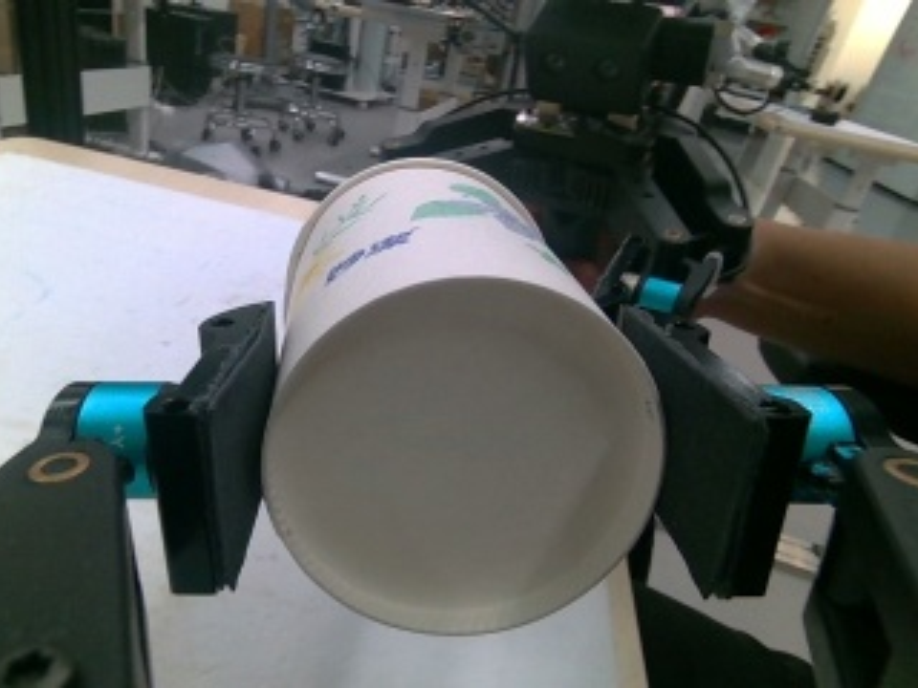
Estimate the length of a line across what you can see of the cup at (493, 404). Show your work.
Real size ≈ 5.0 cm
Edges: (279, 375), (660, 427)
Size in pixels = sqrt((660 - 279)^2 + (427 - 375)^2) = 385 px
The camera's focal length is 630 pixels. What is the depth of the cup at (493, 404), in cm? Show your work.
Depth = focal length * real size / size in pixels = 630 * 5.0 / 385 = 8.2 cm
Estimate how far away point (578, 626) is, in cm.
21.7
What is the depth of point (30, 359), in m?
0.293
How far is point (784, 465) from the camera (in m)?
0.072
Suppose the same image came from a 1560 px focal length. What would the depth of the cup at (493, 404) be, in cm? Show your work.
Depth = focal length * real size / size in pixels = 1560 * 5.0 / 385 = 20.3 cm
